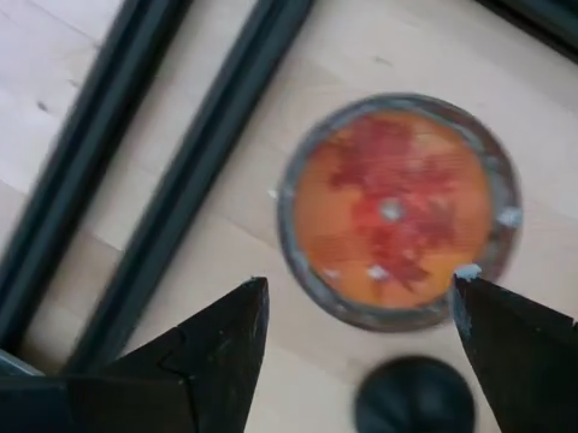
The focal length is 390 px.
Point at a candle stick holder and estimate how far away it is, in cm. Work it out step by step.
Position in the image: (414, 397)
Endpoints: (355, 394), (471, 394)
Size in pixels = 471 − 355 = 116 px
Actual size ≈ 6.4 cm
Depth = focal length × actual size / size in pixels = 390 × 6.4 / 116 = 21.5 cm
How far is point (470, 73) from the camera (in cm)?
19.6
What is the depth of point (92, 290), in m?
0.217
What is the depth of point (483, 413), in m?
0.222
